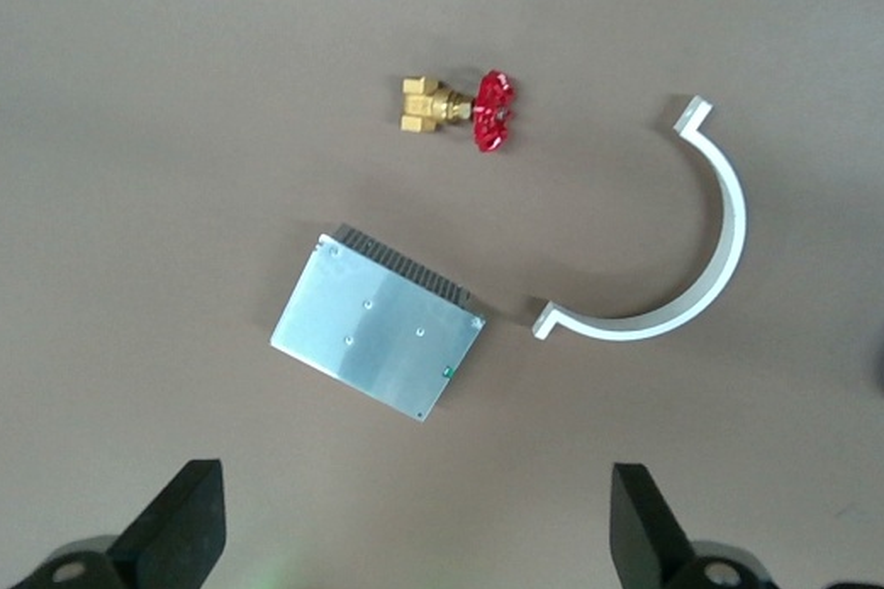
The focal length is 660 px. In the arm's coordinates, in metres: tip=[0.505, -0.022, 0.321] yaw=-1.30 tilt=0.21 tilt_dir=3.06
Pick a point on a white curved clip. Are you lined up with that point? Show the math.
White curved clip: at (674, 314)
Where the gripper would land: (477, 207)
Gap right in the image ≈ 0.142 m
Gap up in the image ≈ -0.076 m
Image right, in the arm's axes = (cos(yaw), sin(yaw)) = (cos(-1.30), sin(-1.30)) = (0.267, -0.964)
Image up, in the arm's axes = (-sin(yaw), cos(yaw)) = (0.964, 0.267)
Move = gap right * image right + gap up * image up = 0.142 * (0.267, -0.964) + (-0.076) * (0.964, 0.267) = (-0.035, -0.157) m
Target = tip + move = (0.505, -0.022) + (-0.035, -0.157) = (0.470, -0.179) m
Distance to move = sqrt((-0.035)^2 + (-0.157)^2) = 0.161 m
Lined up (within 0.02 m)? 0.161 >= 0.02, so no
